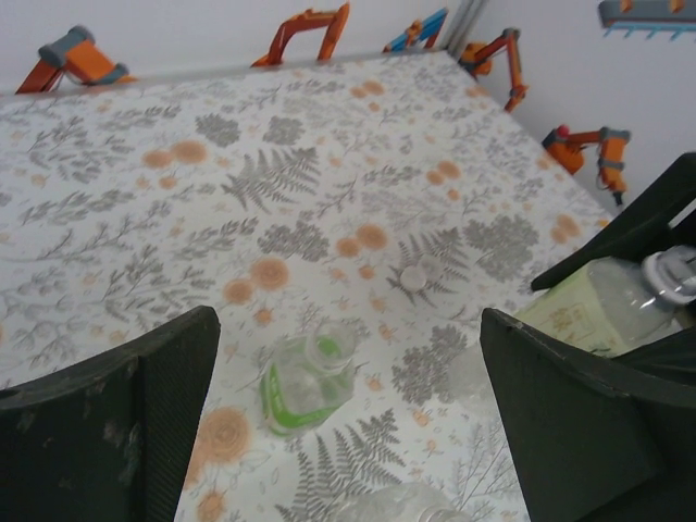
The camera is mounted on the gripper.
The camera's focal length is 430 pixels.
How much extra depth does point x=51, y=104 have over point x=487, y=499? 9.2 cm
How much extra depth does point x=661, y=41 have over point x=632, y=414? 60.4 cm
How much extra depth does point x=89, y=212 have over point x=613, y=315? 19.5 cm
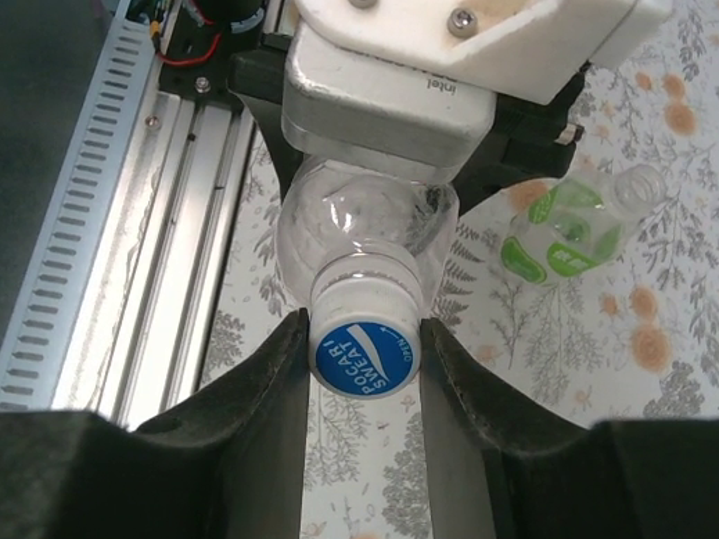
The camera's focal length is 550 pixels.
How much extra depth does point x=596, y=234 have over point x=333, y=172? 19.9 cm
